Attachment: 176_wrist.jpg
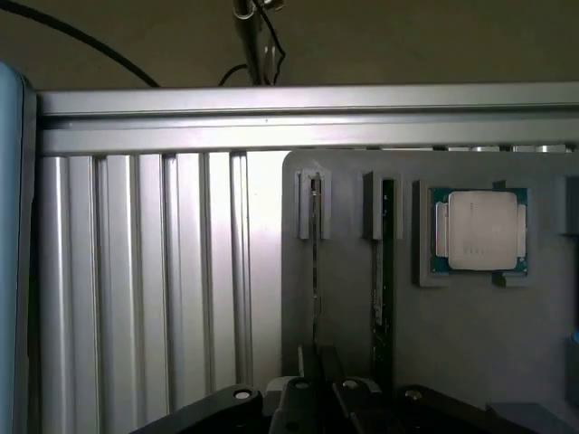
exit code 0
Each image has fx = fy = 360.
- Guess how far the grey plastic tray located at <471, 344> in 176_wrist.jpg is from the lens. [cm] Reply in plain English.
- The distance between the camera and the grey plastic tray located at <471, 344> in 176_wrist.jpg comes out to 20.0 centimeters.
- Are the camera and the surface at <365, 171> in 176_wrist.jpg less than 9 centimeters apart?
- No.
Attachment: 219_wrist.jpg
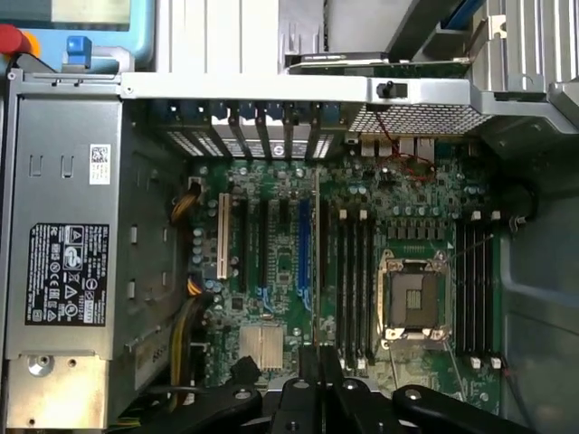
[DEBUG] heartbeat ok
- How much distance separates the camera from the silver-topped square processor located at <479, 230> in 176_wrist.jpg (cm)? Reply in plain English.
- In camera coordinates, the silver-topped square processor located at <479, 230> in 176_wrist.jpg has a depth of 18.8 centimeters.
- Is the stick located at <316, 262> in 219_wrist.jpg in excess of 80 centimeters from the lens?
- No.
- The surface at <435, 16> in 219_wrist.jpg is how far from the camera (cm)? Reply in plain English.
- The distance between the camera and the surface at <435, 16> in 219_wrist.jpg comes out to 30.0 centimeters.
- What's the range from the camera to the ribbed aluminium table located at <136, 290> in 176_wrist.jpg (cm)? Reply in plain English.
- From the lens, the ribbed aluminium table located at <136, 290> in 176_wrist.jpg is about 20.6 centimeters away.
